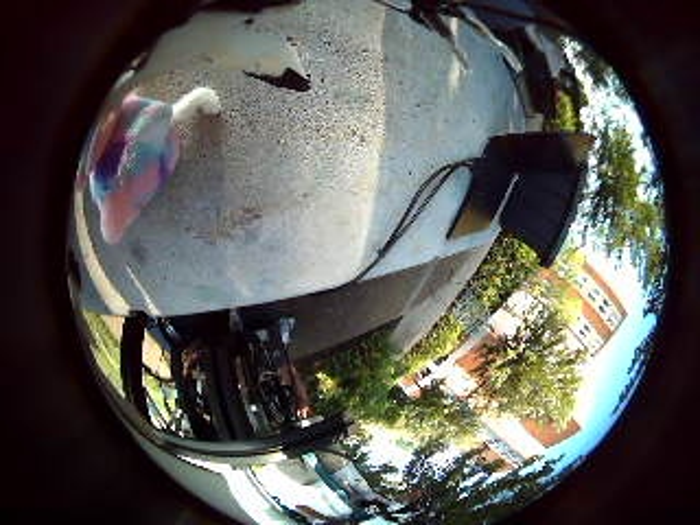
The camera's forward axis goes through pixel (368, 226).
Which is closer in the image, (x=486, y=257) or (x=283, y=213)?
(x=283, y=213)

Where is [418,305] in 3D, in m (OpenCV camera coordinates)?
(0.803, 0.948, 2.339)

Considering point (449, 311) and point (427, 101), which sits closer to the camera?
point (427, 101)

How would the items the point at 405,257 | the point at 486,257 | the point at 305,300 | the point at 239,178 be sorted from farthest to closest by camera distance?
the point at 486,257 → the point at 305,300 → the point at 405,257 → the point at 239,178

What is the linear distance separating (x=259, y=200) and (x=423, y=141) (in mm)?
196

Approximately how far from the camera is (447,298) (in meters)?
3.396

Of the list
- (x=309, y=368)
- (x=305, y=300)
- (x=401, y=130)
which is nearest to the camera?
(x=401, y=130)

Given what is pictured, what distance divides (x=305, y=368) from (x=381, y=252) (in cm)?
192.4

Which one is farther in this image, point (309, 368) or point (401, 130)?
point (309, 368)

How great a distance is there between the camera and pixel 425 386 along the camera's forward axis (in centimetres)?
435.3

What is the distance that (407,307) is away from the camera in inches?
82.62

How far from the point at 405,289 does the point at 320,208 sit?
172.7cm

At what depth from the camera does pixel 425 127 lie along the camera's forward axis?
0.170 meters

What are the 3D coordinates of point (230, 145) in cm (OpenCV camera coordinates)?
(-10.0, -7.2, 8.7)

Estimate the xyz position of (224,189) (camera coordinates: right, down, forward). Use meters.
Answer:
(-0.113, -0.042, 0.101)

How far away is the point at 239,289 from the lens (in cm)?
15.8

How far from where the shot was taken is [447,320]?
4163mm

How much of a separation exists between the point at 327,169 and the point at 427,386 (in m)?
6.904

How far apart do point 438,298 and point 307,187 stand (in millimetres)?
3244

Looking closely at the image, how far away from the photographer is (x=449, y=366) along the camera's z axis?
4.158 metres

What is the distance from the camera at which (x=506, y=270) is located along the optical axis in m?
3.267

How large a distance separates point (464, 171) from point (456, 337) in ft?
16.817

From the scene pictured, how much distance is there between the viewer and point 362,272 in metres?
0.253
